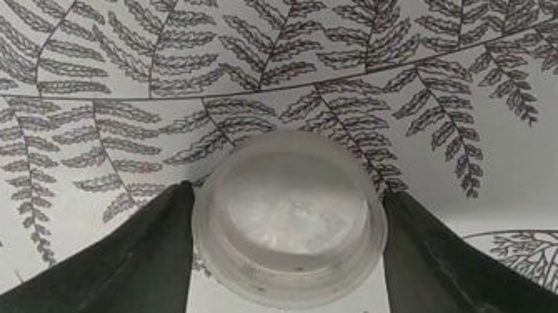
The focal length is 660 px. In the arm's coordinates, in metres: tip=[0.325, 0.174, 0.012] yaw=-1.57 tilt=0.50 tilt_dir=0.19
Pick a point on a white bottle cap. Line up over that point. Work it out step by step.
White bottle cap: at (288, 222)
Spot straight below the gripper: (287, 203)
Error right in the image ≈ 0.001 m
Error up in the image ≈ -0.001 m
Image right, in the arm's axes = (cos(yaw), sin(yaw)) = (cos(-1.57), sin(-1.57)) = (0.001, -1.000)
Image up, in the arm's axes = (-sin(yaw), cos(yaw)) = (1.000, 0.001)
Move = error right × image right + error up × image up = 0.001 × (0.001, -1.000) + (-0.001) × (1.000, 0.001) = (-0.001, -0.001) m
Target = tip + move = (0.325, 0.174) + (-0.001, -0.001) = (0.324, 0.173) m
Distance to move = √((-0.001)² + (-0.001)²) = 0.001 m
Lined up before the move (within 0.02 m)? 0.001 < 0.02, so yes
